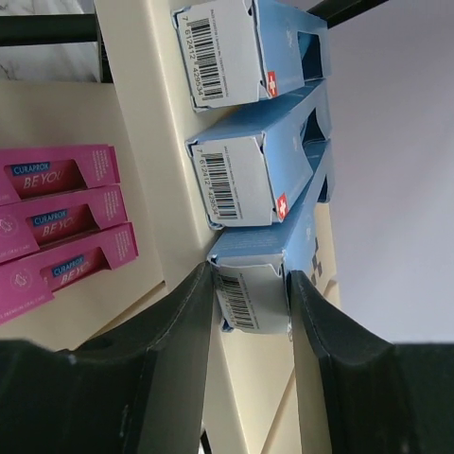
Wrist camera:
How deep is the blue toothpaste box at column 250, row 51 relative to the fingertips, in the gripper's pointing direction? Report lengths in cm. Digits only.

5.2

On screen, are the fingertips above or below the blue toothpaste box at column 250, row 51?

below

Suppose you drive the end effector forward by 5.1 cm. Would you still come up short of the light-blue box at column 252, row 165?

no

